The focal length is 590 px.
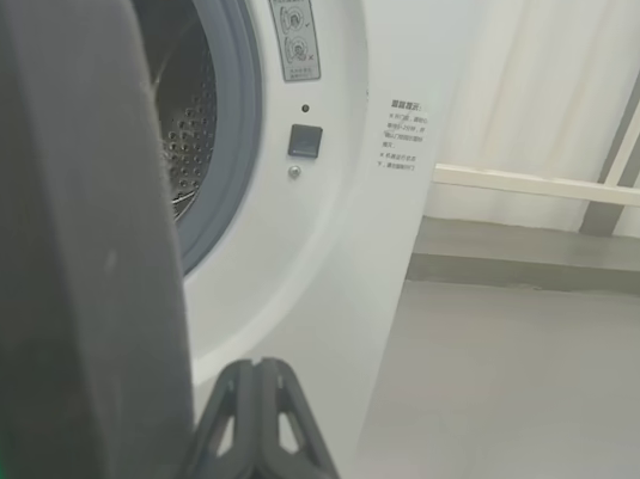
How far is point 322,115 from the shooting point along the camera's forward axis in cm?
42.2

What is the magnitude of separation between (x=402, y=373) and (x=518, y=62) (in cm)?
82.0

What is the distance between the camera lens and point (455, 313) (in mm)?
1295

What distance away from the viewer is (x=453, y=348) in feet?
3.778

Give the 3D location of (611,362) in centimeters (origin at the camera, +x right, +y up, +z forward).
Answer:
(59.5, -25.4, 121.0)

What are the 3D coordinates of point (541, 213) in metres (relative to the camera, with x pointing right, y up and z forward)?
(0.631, 0.068, 1.741)

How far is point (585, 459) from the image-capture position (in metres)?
0.902

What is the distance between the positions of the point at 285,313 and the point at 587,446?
28.20 inches

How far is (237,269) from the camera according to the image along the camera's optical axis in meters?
0.453

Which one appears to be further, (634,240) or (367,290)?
(634,240)

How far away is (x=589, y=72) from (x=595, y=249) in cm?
47.4

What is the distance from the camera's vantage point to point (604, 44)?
146.1 centimetres

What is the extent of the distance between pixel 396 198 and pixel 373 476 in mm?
494

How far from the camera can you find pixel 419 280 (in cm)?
140.9

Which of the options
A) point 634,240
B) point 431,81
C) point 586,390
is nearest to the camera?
point 431,81

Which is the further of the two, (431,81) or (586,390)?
(586,390)

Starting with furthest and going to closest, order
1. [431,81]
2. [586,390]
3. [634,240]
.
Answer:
[634,240]
[586,390]
[431,81]

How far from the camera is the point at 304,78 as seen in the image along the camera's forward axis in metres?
0.410

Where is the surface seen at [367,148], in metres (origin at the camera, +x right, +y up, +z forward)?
(0.033, 0.061, 0.420)

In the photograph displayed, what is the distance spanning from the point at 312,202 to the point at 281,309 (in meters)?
0.086

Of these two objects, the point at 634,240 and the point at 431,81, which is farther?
the point at 634,240

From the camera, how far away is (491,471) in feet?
2.736

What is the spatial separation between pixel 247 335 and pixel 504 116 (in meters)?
1.198
